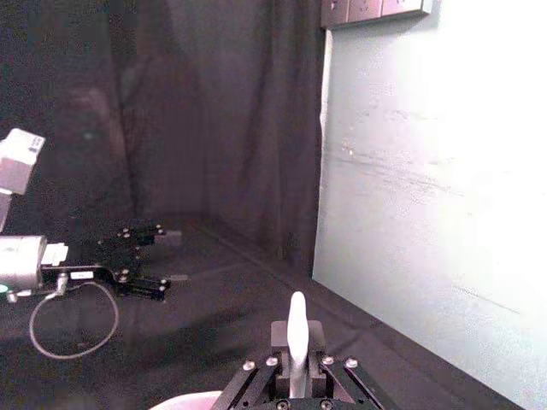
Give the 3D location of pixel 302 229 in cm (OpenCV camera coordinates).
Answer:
(8.6, 6.7, 96.6)

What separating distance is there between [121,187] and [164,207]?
0.12 meters

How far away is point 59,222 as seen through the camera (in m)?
0.77

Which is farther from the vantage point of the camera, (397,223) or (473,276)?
(397,223)

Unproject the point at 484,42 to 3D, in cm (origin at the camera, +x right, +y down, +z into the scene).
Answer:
(37.9, -29.4, 59.8)

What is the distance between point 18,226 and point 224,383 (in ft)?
2.10

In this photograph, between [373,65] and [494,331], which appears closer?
[494,331]

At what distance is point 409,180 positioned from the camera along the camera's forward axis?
0.75m

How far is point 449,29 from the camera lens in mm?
638

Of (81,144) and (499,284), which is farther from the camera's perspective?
(81,144)

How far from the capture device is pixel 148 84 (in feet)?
2.53

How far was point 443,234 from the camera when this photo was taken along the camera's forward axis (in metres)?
0.71

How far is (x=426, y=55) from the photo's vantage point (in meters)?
0.68

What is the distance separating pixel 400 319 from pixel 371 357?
0.46 m

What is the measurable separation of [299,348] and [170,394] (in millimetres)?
285

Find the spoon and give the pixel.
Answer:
[296,320]

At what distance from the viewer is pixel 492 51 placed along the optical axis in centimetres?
59.1

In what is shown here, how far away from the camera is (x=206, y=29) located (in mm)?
781
